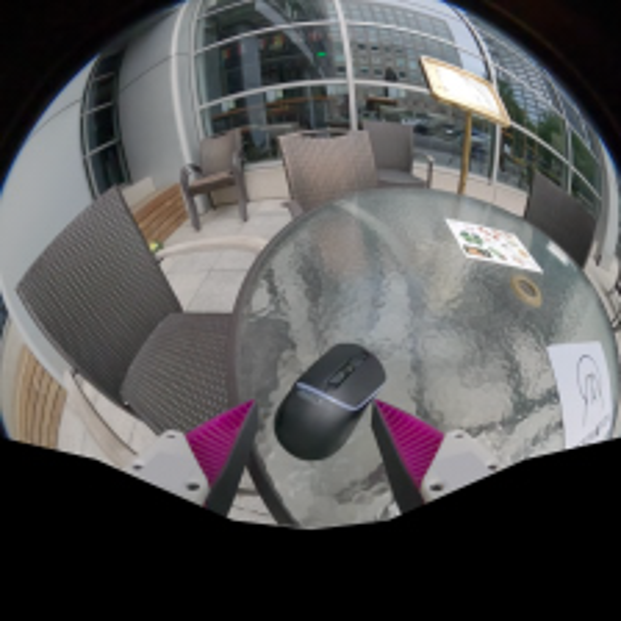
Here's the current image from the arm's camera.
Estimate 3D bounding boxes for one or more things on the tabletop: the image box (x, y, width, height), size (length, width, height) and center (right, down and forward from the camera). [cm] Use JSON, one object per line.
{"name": "black computer mouse", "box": [274, 344, 111, 116], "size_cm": [11.0, 5.6, 4.1], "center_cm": [1.8, 7.8, 19.5]}

